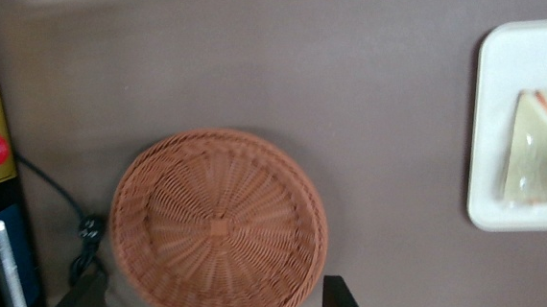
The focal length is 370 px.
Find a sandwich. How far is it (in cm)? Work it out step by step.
Location: (527, 150)
Opposite edges: (526, 90), (526, 204)
Size in the image = 204 - 90 = 114 px
True size: about 15.2 cm
Depth = focal length * true size / size in the image = 370 * 15.2 / 114 = 49.3 cm
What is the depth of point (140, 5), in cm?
49.2
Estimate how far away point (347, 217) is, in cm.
52.7
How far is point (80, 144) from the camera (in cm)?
54.3
